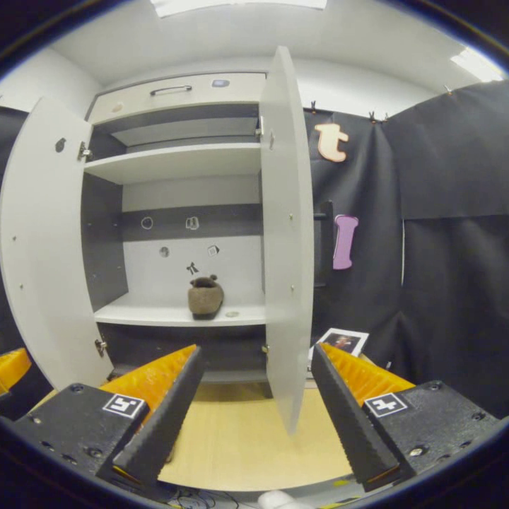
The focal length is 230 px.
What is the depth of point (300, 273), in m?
0.240
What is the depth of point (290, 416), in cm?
28.5
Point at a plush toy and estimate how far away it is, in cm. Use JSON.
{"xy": [204, 295], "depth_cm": 50.0}
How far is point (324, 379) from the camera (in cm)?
10.8
